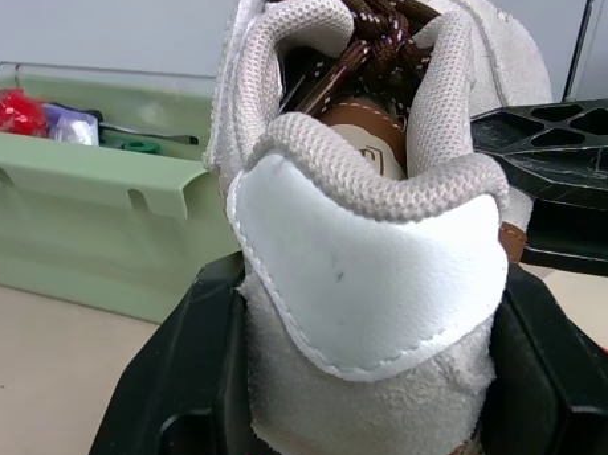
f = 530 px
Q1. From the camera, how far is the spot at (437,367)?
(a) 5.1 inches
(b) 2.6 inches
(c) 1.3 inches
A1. (b) 2.6 inches

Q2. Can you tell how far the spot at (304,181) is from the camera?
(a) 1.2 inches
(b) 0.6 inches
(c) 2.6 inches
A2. (c) 2.6 inches

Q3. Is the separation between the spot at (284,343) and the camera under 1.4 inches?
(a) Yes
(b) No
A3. (b) No

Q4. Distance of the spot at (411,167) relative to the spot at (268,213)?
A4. 1.1 inches

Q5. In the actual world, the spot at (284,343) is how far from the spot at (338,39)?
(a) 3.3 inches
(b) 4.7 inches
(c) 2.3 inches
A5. (c) 2.3 inches

